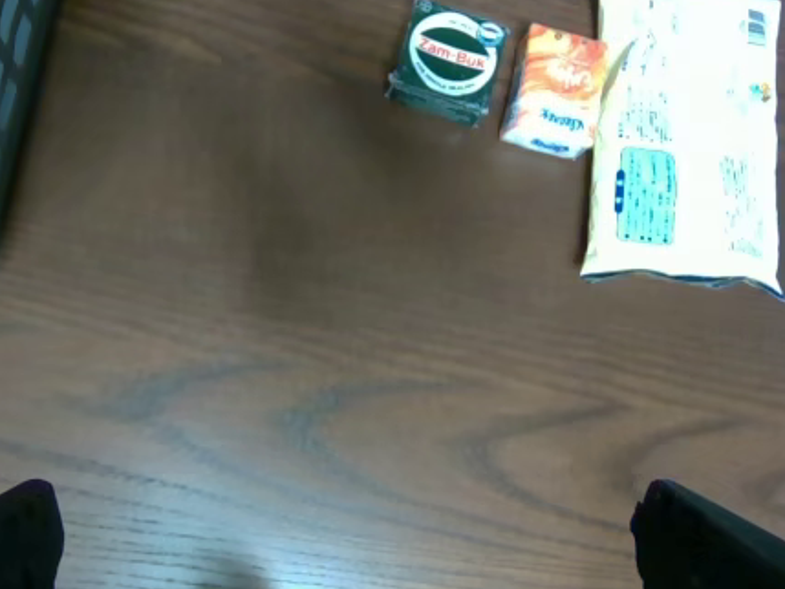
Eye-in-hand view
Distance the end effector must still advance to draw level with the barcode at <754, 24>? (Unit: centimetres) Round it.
35 centimetres or so.
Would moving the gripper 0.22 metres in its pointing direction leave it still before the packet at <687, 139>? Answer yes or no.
Yes.
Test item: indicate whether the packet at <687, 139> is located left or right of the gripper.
Pretty sure it's right.
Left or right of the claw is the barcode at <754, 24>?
Right.
